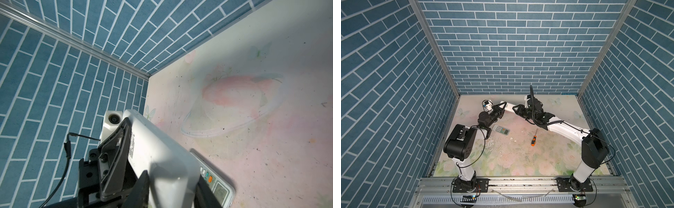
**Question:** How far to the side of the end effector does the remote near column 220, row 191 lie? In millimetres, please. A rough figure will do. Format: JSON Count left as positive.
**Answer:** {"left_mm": -109}

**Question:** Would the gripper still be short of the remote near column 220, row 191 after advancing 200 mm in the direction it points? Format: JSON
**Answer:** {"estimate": false}

